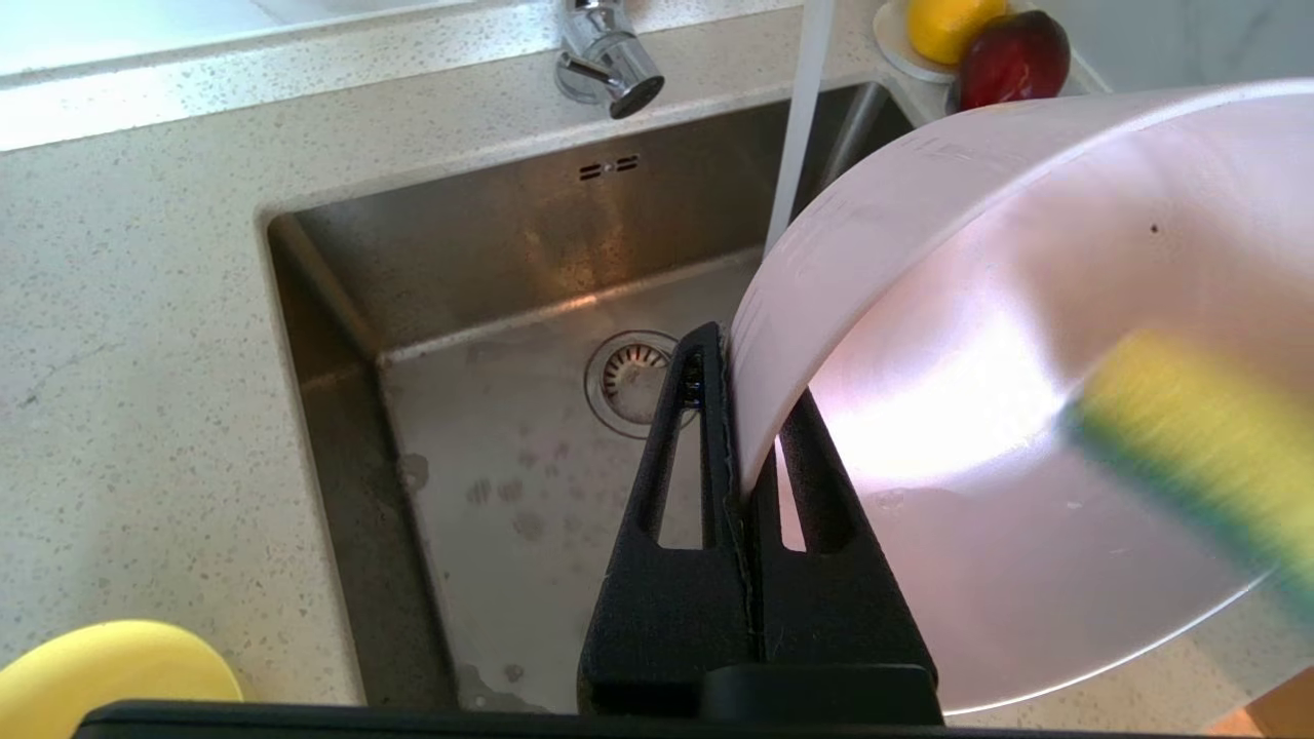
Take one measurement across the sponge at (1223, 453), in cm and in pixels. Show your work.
Physical size ≈ 3.2 cm
Edges: (1186, 506), (1270, 387)
Size in pixels = √((1270 − 1186)² + (506 − 387)²) = 146 px
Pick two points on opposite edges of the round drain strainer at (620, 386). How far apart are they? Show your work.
Physical size ≈ 9.6 cm
Edges: (608, 427), (638, 331)
Size in pixels = √((638 − 608)² + (427 − 331)²) = 101 px
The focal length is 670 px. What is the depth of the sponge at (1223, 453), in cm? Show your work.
Distance = focal length × physical size ÷ size in pixels = 670 × 3.2 ÷ 146 = 14.7 cm
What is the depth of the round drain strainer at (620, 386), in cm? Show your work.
Distance = focal length × physical size ÷ size in pixels = 670 × 9.6 ÷ 101 = 63.7 cm
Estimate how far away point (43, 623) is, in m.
0.32
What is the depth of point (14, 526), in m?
0.33
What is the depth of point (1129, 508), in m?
0.16
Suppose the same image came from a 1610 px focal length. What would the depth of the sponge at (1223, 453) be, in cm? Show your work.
Distance = focal length × physical size ÷ size in pixels = 1610 × 3.2 ÷ 146 = 35.3 cm
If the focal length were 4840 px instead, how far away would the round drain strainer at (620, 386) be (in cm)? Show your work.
Distance = focal length × physical size ÷ size in pixels = 4840 × 9.6 ÷ 101 = 460.0 cm
